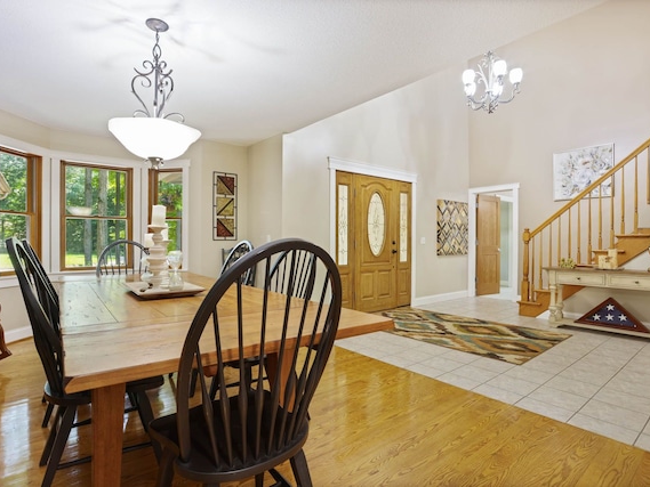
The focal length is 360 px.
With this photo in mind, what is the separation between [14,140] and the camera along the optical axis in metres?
3.48

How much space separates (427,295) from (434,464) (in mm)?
4562

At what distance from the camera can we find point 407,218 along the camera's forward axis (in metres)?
5.84

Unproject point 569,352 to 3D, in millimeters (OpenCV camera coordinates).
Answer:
(2312, 1038, 3490)

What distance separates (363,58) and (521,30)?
937 millimetres

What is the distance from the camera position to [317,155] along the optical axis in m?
4.57

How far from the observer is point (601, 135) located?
5.38m

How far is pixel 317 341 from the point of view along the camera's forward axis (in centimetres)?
134

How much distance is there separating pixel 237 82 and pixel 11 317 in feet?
10.9

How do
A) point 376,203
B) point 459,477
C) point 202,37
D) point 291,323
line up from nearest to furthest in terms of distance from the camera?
point 291,323
point 459,477
point 202,37
point 376,203

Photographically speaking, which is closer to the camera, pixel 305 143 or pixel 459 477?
pixel 459 477

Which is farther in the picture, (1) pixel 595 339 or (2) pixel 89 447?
(1) pixel 595 339

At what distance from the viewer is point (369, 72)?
8.72 ft

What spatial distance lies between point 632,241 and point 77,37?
18.6 ft

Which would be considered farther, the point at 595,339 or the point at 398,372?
the point at 595,339

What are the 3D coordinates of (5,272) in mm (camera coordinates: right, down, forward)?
(-3229, 287, 3556)

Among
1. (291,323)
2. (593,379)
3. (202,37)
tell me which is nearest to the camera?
(291,323)

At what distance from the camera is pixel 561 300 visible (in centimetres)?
472

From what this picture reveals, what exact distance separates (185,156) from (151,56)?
2.03 meters

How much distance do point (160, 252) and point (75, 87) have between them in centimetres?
186

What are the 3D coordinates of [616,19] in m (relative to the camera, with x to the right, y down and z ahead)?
(4.14, -3.19, 5.26)

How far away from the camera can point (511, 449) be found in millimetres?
1835

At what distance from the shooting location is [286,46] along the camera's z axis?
88.9 inches
